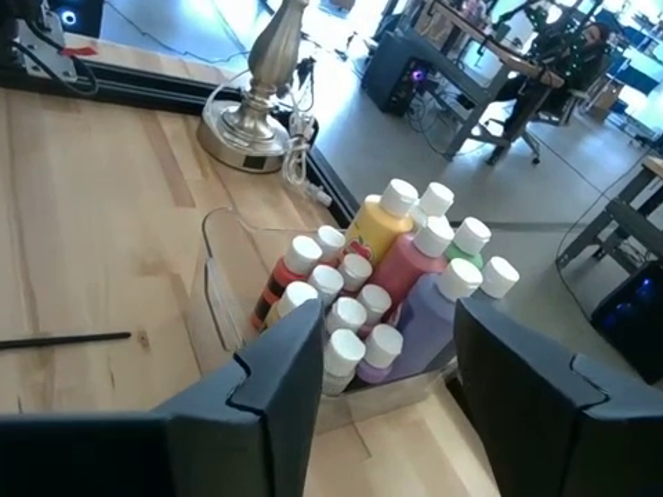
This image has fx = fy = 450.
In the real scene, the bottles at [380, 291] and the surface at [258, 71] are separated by 35 centimeters, point to point.
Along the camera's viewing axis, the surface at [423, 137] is 347 centimeters out.
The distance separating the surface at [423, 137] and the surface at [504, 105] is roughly 74 centimeters.
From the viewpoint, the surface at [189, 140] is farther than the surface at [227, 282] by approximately 16 centimeters.
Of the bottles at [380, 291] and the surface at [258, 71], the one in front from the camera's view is the bottles at [380, 291].
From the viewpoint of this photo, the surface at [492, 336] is 8 centimeters away.
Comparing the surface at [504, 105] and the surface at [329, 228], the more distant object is the surface at [504, 105].
